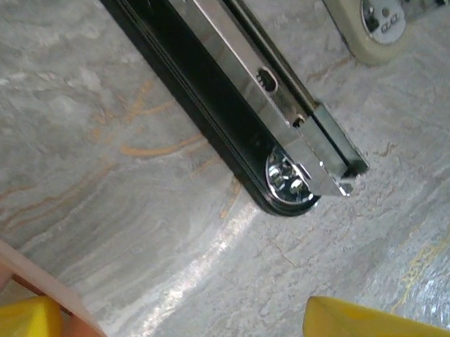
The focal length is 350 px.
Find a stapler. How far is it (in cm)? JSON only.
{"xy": [192, 25], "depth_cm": 11.5}
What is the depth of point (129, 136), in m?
0.130
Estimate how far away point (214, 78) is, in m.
0.127
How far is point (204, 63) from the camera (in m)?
0.125
